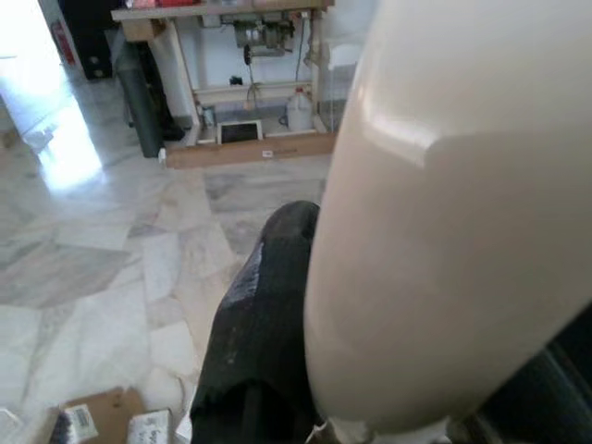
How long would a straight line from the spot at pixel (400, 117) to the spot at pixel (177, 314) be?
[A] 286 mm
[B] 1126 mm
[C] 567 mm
[B]

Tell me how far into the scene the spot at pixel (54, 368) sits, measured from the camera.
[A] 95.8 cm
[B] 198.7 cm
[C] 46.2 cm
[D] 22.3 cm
[A]

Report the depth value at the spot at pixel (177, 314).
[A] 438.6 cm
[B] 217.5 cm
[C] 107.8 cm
[C]

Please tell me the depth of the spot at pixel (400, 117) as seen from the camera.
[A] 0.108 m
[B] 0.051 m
[B]

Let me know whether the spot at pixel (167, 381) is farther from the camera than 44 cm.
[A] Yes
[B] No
[A]

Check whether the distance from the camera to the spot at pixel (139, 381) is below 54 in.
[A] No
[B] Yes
[B]

